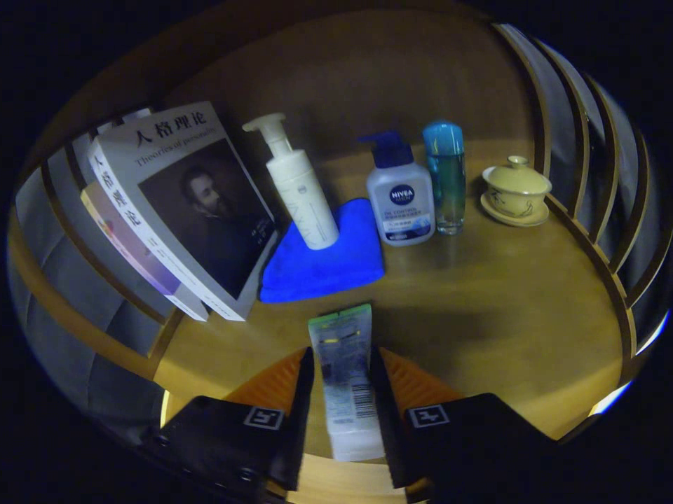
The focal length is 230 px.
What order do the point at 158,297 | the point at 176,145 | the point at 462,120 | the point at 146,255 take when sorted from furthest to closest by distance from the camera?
the point at 158,297 > the point at 462,120 > the point at 146,255 > the point at 176,145

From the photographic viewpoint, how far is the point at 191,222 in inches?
7.11

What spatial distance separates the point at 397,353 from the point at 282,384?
97 mm

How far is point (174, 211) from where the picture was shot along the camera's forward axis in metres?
0.163

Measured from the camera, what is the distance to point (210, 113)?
196mm

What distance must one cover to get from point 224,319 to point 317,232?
161mm

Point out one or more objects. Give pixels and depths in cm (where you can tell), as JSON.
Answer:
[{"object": "wooden countertop", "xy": [485, 307], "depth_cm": 15.5}, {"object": "tube", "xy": [346, 370]}]

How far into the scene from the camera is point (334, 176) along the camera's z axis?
0.296m

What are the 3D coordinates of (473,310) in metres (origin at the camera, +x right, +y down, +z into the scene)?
(0.111, 0.054, 0.157)

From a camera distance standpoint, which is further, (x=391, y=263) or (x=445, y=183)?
(x=391, y=263)

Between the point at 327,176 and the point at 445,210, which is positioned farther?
the point at 327,176

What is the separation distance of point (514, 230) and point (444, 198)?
0.103m

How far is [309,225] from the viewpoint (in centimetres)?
23.8

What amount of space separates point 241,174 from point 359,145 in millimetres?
152

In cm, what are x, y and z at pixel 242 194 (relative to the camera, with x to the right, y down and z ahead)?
(-11.4, -8.0, 25.3)

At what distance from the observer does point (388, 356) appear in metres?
0.120

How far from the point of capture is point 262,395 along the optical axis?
0.079m

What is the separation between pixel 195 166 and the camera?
18.4 cm
